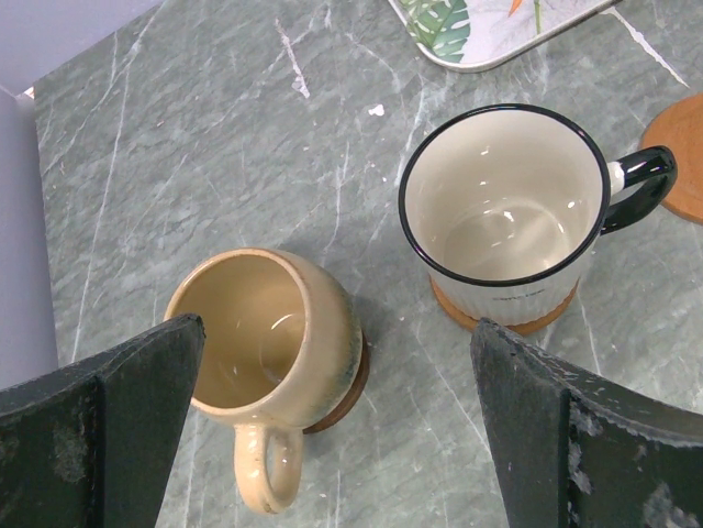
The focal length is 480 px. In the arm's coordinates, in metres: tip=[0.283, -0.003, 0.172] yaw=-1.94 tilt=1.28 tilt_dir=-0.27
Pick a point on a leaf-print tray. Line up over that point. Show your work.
Leaf-print tray: at (469, 33)
Going straight down, the gripper lands at: (426, 388)
Offset right in the image ≈ 0.049 m
Offset up in the image ≈ 0.261 m
Image right, in the arm's axes = (cos(yaw), sin(yaw)) = (cos(-1.94), sin(-1.94)) = (-0.361, -0.933)
Image up, in the arm's axes = (-sin(yaw), cos(yaw)) = (0.933, -0.361)
Move = offset right × image right + offset up × image up = 0.049 × (-0.361, -0.933) + 0.261 × (0.933, -0.361) = (0.226, -0.140) m
Target = tip + move = (0.283, -0.003) + (0.226, -0.140) = (0.509, -0.143) m
Distance to move = √(0.226² + (-0.140)²) = 0.266 m
Lined up before the move (within 0.02 m)? 0.266 ≥ 0.02, so no
